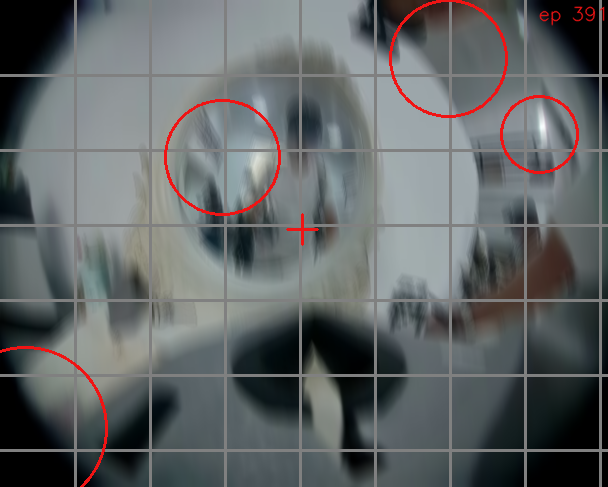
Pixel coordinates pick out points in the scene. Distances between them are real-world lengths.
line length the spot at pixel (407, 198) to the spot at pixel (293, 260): 17.8 inches
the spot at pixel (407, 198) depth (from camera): 17.5 inches
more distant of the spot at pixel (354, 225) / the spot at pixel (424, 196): The spot at pixel (424, 196)
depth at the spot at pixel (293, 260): 14.2 inches
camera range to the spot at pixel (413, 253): 20.2 inches
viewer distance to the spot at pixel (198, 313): 10.2 inches
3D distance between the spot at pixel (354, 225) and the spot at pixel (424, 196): 16.2 inches
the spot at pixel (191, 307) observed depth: 10.3 inches
